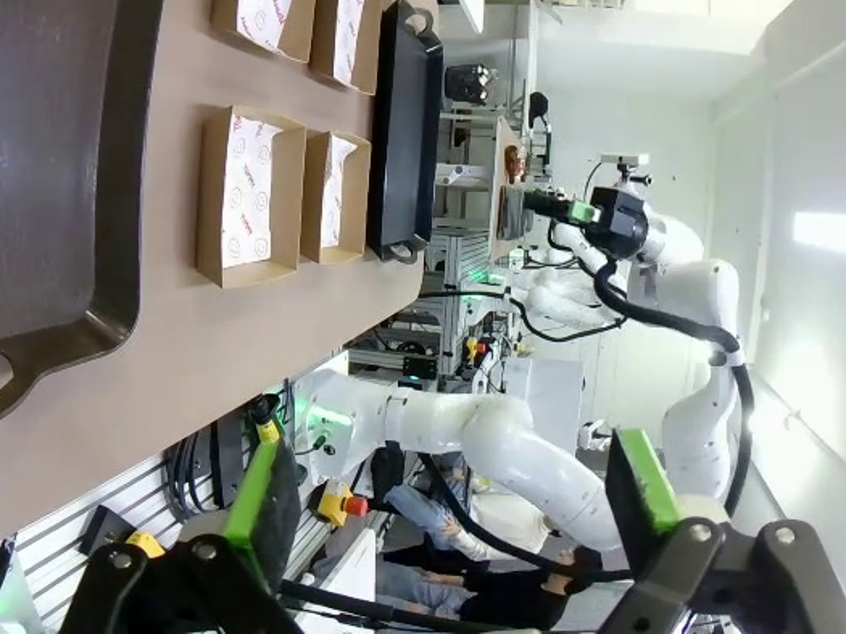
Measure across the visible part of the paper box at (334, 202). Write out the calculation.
Physical span ~ 15.4 cm
Edges: (331, 261), (339, 132)
Apparent span = sqrt((339 - 331)**2 + (261 - 132)**2) = 129 px
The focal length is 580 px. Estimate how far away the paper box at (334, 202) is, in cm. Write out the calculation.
Distance from the camera = focal length * physical span / apparent span = 580 * 15.4 / 129 = 69.2 cm
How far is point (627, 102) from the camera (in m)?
4.67
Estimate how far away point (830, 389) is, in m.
2.75
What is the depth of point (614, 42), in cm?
432.9
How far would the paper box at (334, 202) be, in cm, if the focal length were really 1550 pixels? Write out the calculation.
Distance from the camera = focal length * physical span / apparent span = 1550 * 15.4 / 129 = 185.0 cm
